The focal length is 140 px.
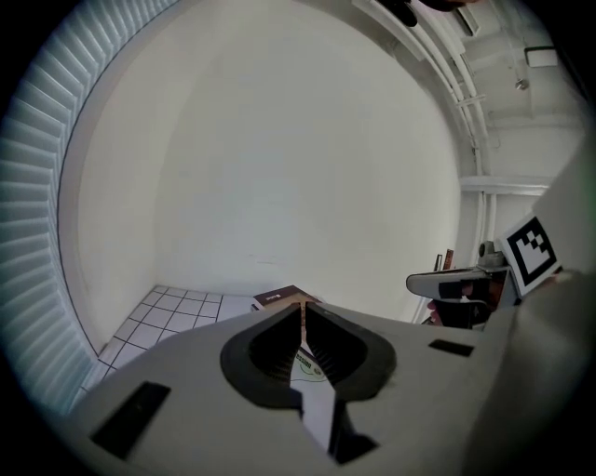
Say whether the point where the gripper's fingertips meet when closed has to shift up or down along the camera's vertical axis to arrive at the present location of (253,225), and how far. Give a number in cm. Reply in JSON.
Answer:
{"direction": "up", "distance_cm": 8.9}

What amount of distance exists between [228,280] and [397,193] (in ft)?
2.803

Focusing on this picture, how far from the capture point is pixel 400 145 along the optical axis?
60.3cm

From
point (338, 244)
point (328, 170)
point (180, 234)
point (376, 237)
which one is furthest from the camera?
point (376, 237)

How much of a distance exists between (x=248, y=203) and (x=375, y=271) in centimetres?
65.9

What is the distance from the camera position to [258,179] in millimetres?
399

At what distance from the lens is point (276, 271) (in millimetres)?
469

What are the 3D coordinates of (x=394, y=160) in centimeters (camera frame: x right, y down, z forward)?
(49.5, -40.0, 59.5)

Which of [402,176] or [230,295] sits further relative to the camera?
[402,176]

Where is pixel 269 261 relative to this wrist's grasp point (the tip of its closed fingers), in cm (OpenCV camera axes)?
(-10.6, 2.9, 34.6)

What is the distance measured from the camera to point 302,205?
464mm

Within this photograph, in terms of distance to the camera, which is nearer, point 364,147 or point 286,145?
point 286,145

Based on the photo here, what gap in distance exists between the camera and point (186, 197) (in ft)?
1.093

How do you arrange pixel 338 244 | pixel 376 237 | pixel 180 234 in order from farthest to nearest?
pixel 376 237
pixel 338 244
pixel 180 234

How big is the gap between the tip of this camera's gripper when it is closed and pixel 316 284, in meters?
0.449

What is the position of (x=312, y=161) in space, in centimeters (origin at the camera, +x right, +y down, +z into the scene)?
(4.6, -26.1, 44.8)

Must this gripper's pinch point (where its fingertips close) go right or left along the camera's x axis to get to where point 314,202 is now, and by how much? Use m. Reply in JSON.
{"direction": "right", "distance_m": 0.045}

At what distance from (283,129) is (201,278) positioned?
0.549 meters

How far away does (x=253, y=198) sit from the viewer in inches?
15.94

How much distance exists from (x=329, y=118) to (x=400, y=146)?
48.5cm

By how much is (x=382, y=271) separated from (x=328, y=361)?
2.418 feet

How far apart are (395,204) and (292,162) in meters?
0.565

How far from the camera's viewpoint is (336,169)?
1.596 feet

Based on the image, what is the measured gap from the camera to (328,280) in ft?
1.807

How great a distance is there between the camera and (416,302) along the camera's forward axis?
2.974 feet

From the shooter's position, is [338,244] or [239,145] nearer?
[239,145]

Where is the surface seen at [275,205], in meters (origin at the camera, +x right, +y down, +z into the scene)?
(-0.075, -0.098, 0.432)
